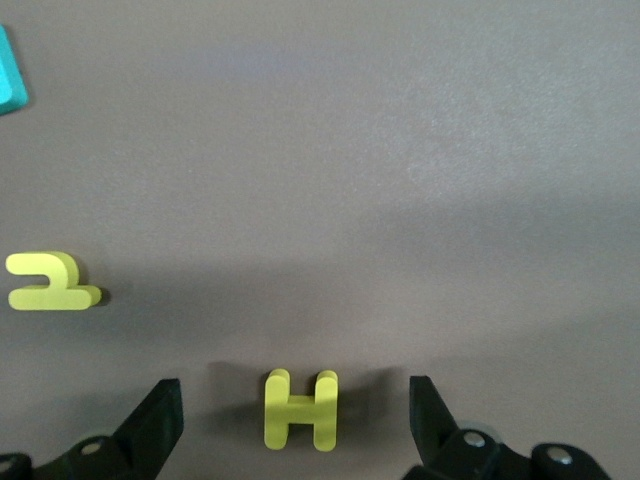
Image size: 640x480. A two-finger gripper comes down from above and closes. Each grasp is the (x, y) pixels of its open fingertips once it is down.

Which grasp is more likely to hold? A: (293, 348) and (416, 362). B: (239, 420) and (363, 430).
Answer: B

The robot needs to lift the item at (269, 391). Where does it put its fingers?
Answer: [[240, 404], [363, 407]]

